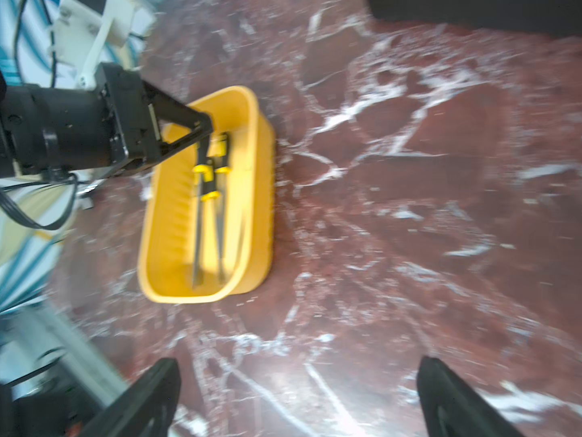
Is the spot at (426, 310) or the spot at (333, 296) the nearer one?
The spot at (426, 310).

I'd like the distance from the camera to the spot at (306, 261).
30.9 cm.

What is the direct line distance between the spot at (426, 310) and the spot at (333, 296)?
8.8 cm.

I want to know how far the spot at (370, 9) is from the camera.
33.2 cm.

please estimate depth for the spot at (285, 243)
32.8 cm.

